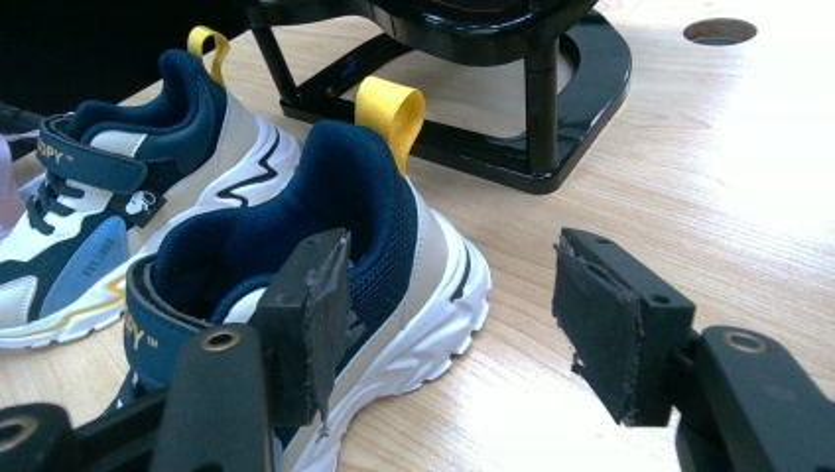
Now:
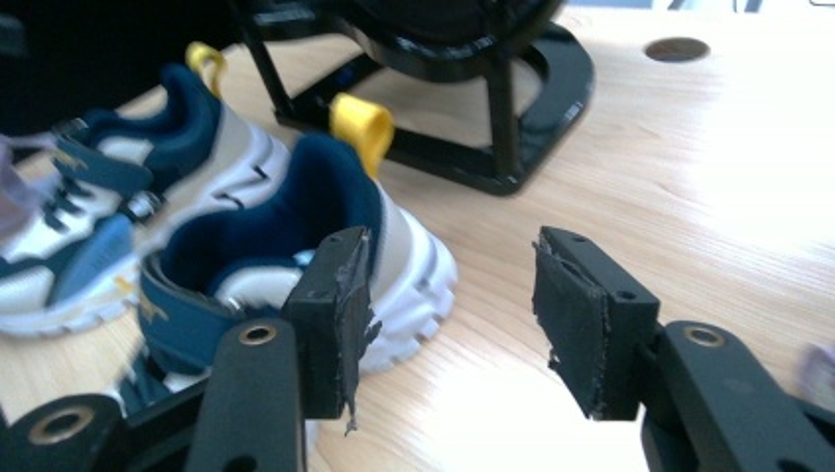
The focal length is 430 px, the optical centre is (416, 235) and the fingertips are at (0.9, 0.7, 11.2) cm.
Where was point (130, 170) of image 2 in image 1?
[122, 164]
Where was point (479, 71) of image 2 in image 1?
[517, 51]
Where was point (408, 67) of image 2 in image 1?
[435, 48]
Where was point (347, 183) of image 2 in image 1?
[373, 177]
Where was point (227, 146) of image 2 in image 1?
[232, 139]
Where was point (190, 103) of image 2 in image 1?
[189, 90]
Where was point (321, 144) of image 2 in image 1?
[343, 132]
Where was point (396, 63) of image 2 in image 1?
[421, 44]
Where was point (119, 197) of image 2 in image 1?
[109, 194]
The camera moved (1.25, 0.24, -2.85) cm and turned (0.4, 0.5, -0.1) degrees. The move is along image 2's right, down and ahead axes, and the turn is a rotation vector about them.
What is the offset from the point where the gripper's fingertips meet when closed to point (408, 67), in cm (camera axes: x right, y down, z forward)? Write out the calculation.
Match in image 1: (435, 48)
Lens distortion: small
Corrected for the turn = (435, 48) rotated by (-0.4, -0.5, 0.1) degrees = (432, 52)
Shift in x = 432 - 408 = 24 px
Pixels from centre = 432 - 416 = 16 px
Depth = (focal length * move right - pixels from centre * move ahead) / shift = (430 * 1.25 - 16 * (-2.85)) / 24 = (537.5 - (-45.6)) / 24 = 583.1 / 24 = 24.3 cm
Right of the camera = (x - centre x) * depth / focal length = (408 - 416) * 24.3 / 430 = -0.5 cm
Down from the camera = (y - centre y) * depth / focal length = (67 - 235) * 24.3 / 430 = -9.5 cm
Offset = (right, down, depth) - fingertips = (-0.5, -9.5, 24.3) - (0.9, 0.7, 11.2) = (-1.4, -10.2, 13.1) cm
Is that point where the fingertips would close? no
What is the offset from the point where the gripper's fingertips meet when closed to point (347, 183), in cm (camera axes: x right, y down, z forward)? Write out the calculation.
Match in image 1: (373, 177)
Lens distortion: small
Corrected for the turn = (373, 177) rotated by (-0.4, -0.5, 0.1) degrees = (369, 180)
Shift in x = 369 - 347 = 22 px
Pixels from centre = 369 - 416 = -47 px
Depth = (focal length * move right - pixels from centre * move ahead) / shift = (430 * 1.25 - (-47) * (-2.85)) / 22 = (537.5 - 133.95) / 22 = 403.55 / 22 = 18.3 cm
Right of the camera = (x - centre x) * depth / focal length = (347 - 416) * 18.3 / 430 = -2.9 cm
Down from the camera = (y - centre y) * depth / focal length = (183 - 235) * 18.3 / 430 = -2.2 cm
Offset = (right, down, depth) - fingertips = (-2.9, -2.2, 18.3) - (0.9, 0.7, 11.2) = (-3.8, -2.9, 7.1) cm
Is that point where the fingertips would close? no
